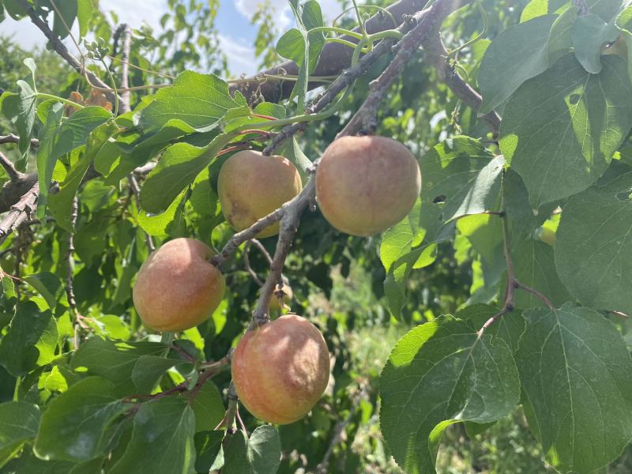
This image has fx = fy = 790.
Along the optical axis, the small twig at (126, 69) lies beyond the apricot tree leaf at (80, 422) by 32.7 cm.
The nearer to the camera, of the surface at (441, 349) and the surface at (40, 262), is the surface at (441, 349).
The range from the camera to the green leaf at (63, 142) is 38.9 cm.
Given the surface at (438, 55) and the apricot at (281, 369), the farther one from the lens is the surface at (438, 55).
Seen from the camera, the surface at (259, 331) lies at a depth of 36.6 cm.
